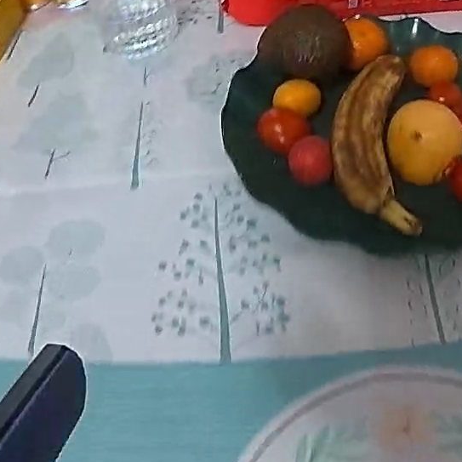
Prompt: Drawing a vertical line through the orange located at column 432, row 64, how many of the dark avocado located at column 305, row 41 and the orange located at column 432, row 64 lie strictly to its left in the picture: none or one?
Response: one

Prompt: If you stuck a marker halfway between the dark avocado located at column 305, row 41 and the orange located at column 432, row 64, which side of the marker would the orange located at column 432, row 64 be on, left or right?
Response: right

